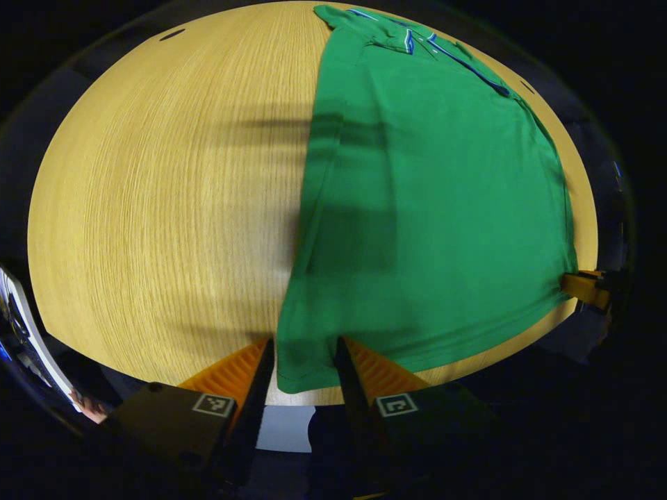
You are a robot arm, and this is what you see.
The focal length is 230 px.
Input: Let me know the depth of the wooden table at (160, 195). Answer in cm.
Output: 12.8 cm, roughly.
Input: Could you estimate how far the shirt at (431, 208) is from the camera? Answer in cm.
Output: Roughly 16.3 cm from the viewpoint.
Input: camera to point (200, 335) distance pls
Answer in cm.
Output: Maybe 14.0 cm.
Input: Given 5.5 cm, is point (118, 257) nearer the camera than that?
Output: no
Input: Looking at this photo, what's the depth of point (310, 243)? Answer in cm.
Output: The depth is 14.8 cm.
